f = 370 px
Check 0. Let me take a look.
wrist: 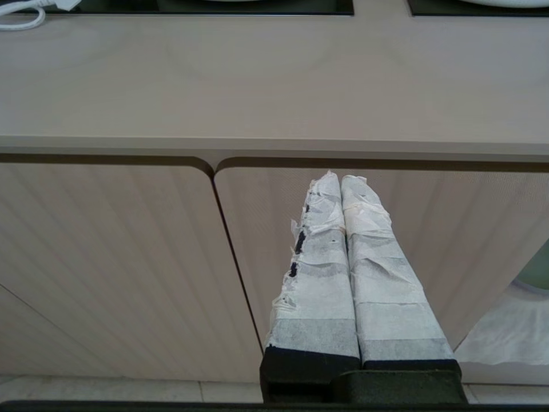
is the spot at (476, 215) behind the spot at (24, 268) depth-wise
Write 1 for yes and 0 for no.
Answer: 0
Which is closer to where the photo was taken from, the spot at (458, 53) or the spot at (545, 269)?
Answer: The spot at (458, 53).
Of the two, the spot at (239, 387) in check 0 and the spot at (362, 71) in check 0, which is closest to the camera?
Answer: The spot at (362, 71) in check 0.
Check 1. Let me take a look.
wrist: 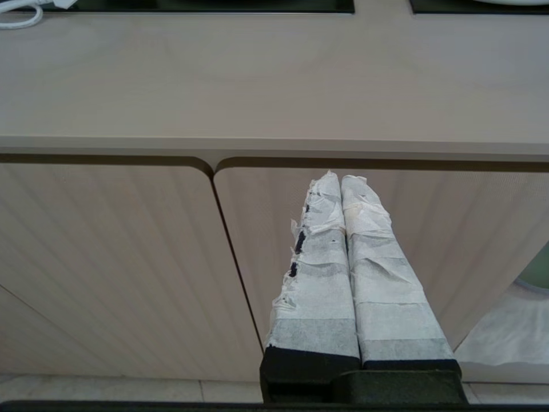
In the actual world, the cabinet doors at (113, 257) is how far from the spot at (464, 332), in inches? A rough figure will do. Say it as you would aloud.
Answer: Twenty-four inches.
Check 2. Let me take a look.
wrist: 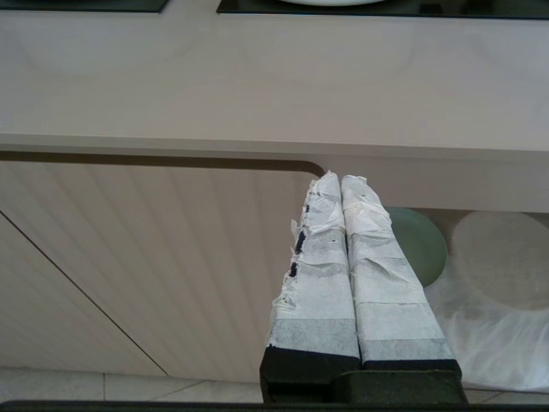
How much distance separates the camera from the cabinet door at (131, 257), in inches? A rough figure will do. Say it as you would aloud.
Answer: Twenty-one inches.
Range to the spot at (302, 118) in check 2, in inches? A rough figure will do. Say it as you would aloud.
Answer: Fifteen inches.
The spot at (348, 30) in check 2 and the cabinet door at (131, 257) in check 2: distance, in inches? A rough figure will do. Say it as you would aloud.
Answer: Seventeen inches.
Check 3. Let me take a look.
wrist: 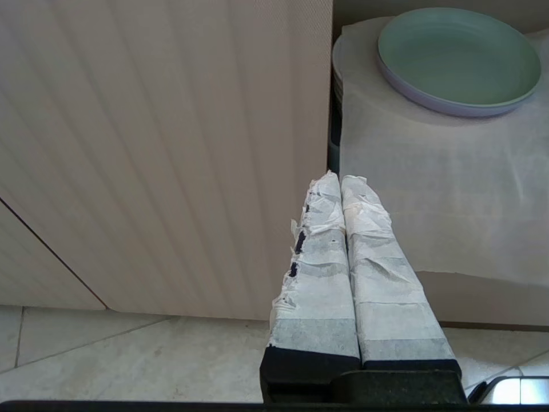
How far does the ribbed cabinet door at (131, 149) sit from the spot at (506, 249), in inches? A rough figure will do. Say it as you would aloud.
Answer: Eighteen inches.
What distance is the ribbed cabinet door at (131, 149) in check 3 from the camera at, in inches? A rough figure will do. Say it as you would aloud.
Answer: Fifteen inches.
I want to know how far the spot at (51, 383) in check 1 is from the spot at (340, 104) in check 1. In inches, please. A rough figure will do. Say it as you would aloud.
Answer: Forty-seven inches.
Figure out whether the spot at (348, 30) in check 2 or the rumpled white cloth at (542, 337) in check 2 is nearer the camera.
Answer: The spot at (348, 30) in check 2.
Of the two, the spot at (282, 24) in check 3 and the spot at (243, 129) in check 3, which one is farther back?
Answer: The spot at (243, 129) in check 3.
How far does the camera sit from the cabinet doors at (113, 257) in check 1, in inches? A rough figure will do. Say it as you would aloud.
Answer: Twenty-one inches.
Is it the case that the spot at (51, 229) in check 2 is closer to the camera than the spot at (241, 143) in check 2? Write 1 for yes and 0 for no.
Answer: 0
